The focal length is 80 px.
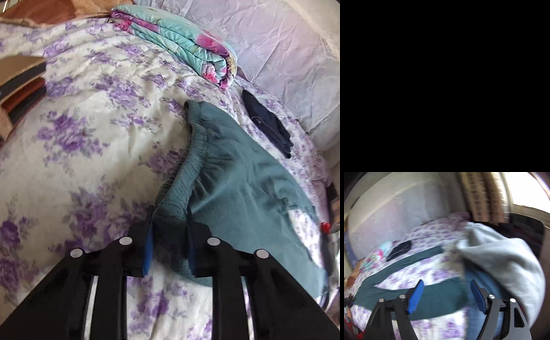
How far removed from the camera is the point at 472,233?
0.29 m

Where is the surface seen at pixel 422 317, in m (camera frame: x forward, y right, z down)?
(0.148, -0.059, 0.137)

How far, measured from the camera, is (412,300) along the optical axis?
0.07 metres

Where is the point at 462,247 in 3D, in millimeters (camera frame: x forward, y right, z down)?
(254, 50, -41)

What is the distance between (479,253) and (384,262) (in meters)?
0.73

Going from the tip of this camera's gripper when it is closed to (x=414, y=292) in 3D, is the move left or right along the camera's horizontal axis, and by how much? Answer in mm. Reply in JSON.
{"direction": "left", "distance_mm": 38}

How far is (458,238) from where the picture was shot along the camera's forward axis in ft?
1.70

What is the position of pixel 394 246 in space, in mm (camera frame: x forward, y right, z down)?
(813, -656, -164)

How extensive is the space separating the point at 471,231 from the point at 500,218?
0.32 m

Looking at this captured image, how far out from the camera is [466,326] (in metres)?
0.12

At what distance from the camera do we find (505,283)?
0.444 feet

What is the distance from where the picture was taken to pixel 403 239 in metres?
0.79

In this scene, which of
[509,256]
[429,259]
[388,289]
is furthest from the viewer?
[429,259]

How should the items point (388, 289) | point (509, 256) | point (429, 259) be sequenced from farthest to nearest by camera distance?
1. point (429, 259)
2. point (388, 289)
3. point (509, 256)

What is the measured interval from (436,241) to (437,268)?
0.34m

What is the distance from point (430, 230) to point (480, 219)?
48.2 cm

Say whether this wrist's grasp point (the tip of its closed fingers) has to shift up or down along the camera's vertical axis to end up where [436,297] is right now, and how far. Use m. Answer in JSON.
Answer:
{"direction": "down", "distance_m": 0.061}

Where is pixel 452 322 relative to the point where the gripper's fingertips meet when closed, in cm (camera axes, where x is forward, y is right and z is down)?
(0.2, 1.0, 9.6)

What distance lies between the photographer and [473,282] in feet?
0.33

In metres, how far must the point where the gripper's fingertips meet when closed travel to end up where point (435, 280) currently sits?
0.13

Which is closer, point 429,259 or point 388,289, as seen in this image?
point 388,289

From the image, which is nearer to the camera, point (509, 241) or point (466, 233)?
point (509, 241)

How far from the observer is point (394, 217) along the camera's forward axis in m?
0.69

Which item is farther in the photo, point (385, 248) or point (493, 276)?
point (385, 248)

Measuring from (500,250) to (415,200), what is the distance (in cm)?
91.4

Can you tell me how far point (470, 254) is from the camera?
0.706ft

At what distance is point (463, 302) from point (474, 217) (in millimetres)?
602
